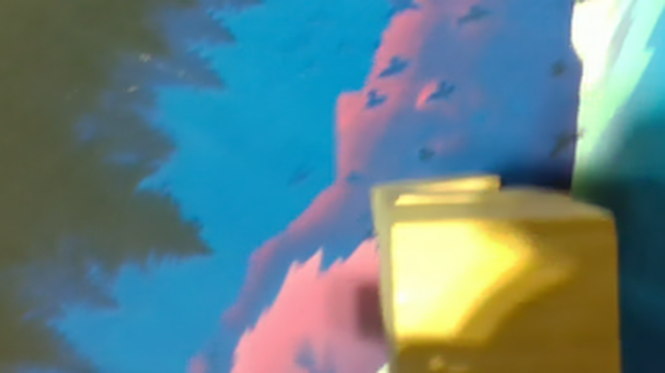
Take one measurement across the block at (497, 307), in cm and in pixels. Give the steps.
Actual span: about 6.0 cm
Endpoints: (392, 312), (617, 303)
Span in pixels = sqrt((617 - 392)^2 + (312 - 303)^2) = 225 px
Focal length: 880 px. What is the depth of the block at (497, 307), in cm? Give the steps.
Distance from the camera = focal length * actual span / span in pixels = 880 * 6.0 / 225 = 23.5 cm
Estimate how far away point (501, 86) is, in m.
0.463
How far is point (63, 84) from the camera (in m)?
0.457
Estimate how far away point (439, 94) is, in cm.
46.2
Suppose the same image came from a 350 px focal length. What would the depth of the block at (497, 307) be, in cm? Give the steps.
Distance from the camera = focal length * actual span / span in pixels = 350 * 6.0 / 225 = 9.3 cm
